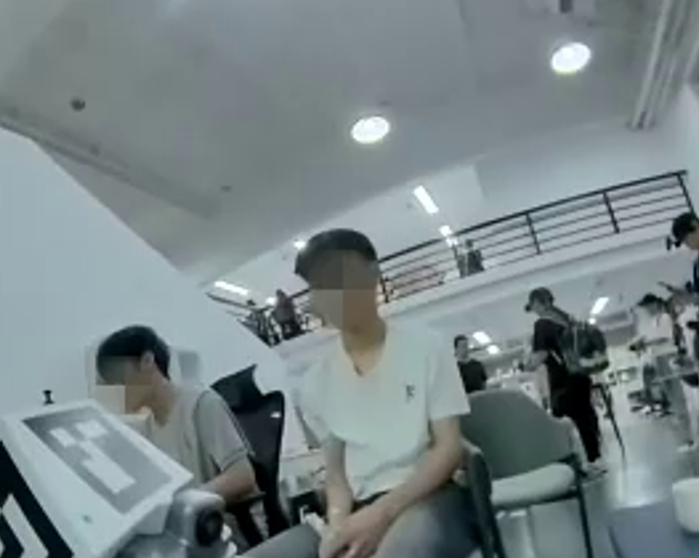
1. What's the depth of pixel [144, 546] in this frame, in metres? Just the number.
0.130
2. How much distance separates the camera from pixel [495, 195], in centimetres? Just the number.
662.3
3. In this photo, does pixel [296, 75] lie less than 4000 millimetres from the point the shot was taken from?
No
